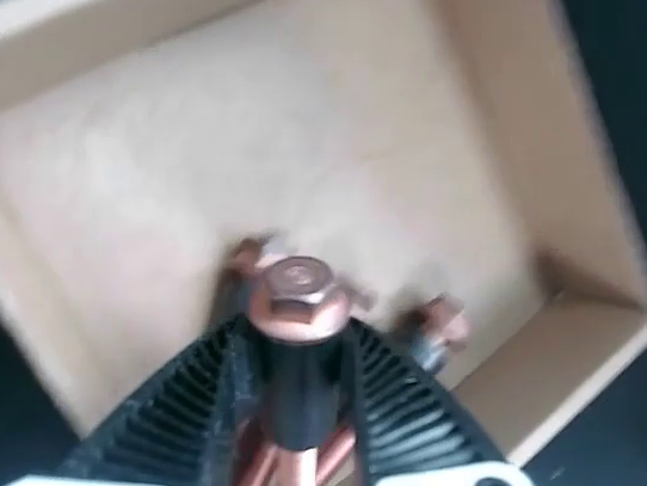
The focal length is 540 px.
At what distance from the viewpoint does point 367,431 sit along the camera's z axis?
92 mm

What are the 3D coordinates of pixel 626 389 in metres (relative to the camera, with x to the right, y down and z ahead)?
(0.138, 0.067, 0.254)

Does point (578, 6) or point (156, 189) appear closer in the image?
point (156, 189)

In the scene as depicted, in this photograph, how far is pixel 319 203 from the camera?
0.591 feet

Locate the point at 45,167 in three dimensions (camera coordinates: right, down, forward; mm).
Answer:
(-75, -20, 145)

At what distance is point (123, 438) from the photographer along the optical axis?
0.285ft

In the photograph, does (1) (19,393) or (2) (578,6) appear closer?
(1) (19,393)

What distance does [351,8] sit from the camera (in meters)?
0.181

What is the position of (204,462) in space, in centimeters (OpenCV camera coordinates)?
(-1.9, 3.5, 8.6)

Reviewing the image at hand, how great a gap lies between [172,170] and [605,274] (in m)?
0.151

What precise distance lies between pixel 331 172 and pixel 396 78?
41 millimetres

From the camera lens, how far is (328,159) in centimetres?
18.0

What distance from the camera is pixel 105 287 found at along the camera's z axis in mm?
153

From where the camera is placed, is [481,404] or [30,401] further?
[481,404]

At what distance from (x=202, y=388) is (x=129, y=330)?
0.066 metres

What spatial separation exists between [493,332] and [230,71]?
0.438 feet

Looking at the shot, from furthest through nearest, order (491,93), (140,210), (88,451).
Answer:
(491,93), (140,210), (88,451)

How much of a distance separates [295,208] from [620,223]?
106mm

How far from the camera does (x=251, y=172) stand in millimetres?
169

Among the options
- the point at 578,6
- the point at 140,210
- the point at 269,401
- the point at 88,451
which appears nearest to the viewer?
the point at 88,451

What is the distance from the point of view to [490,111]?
0.198m

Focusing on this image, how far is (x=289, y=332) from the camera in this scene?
0.113 meters

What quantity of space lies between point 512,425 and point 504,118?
0.104m
